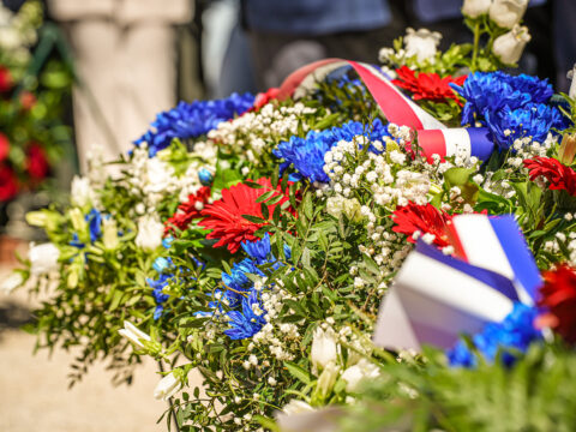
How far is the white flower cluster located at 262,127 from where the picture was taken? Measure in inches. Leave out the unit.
37.4

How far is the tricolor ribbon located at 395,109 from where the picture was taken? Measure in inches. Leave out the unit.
34.9

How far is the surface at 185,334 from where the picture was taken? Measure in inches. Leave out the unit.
33.8

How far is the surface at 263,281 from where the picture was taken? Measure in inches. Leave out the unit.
32.0

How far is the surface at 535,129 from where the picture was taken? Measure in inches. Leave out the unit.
33.3

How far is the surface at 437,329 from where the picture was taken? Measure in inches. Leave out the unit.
25.6

